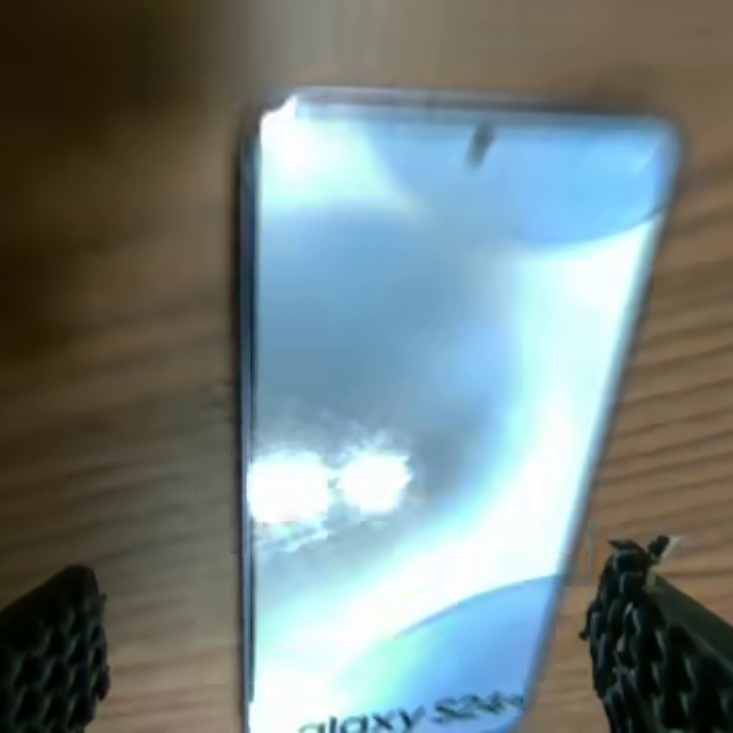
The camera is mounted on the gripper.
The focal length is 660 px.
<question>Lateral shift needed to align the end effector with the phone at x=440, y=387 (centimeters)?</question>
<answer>Roughly 2.3 centimeters right.</answer>
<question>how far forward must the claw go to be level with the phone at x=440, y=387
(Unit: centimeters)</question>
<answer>4.7 centimeters or so.</answer>
